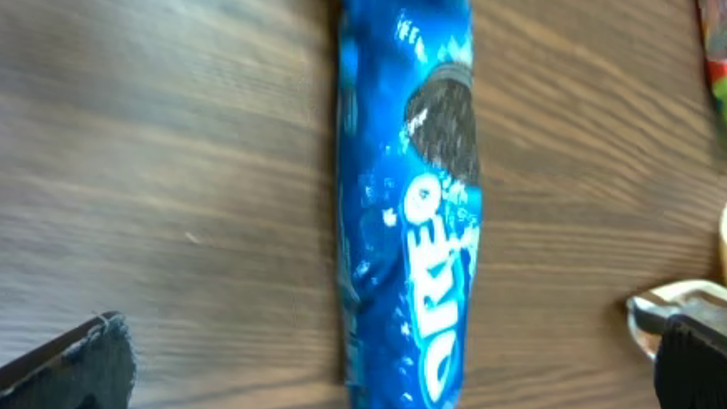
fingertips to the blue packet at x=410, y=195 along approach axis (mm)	88
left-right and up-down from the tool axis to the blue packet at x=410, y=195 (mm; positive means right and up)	5, -20
